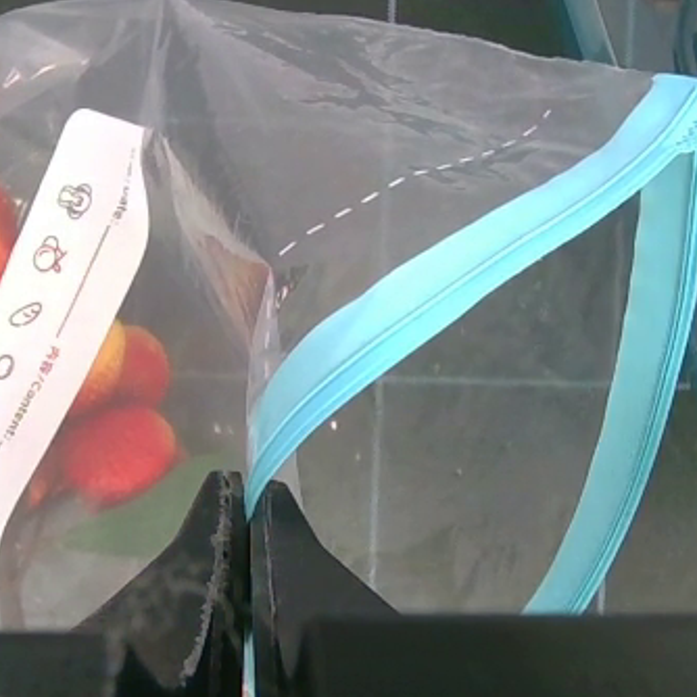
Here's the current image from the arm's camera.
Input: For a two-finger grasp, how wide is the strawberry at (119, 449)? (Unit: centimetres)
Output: 4.9 cm
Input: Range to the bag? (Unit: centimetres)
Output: 34.9 cm
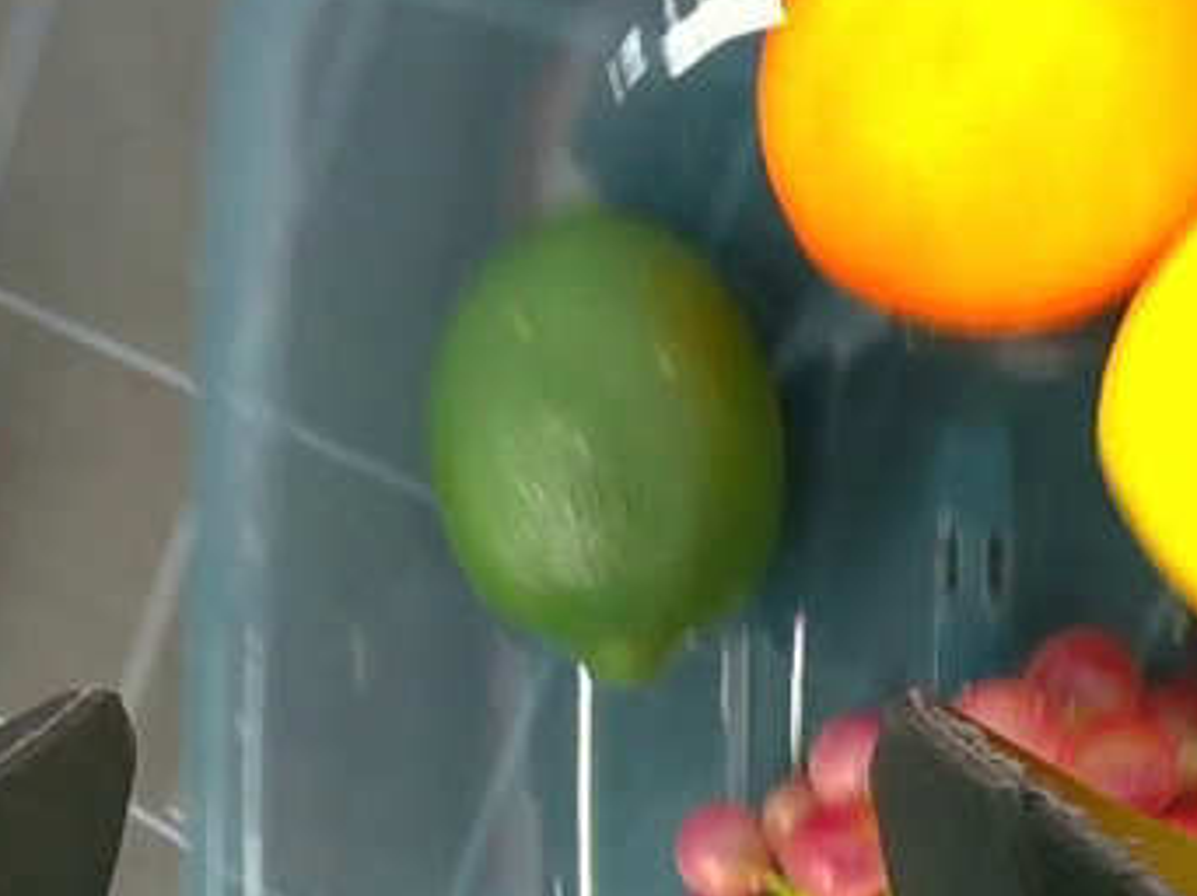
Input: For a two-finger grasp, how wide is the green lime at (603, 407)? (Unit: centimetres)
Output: 6.8 cm
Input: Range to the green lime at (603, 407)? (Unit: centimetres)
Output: 23.6 cm
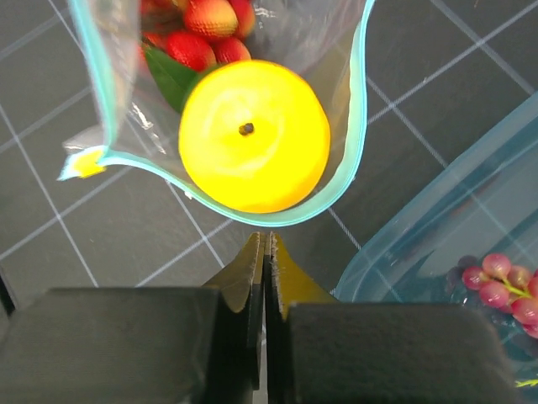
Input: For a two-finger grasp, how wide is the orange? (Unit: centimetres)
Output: 7.7 cm
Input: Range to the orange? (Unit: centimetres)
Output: 15.6 cm
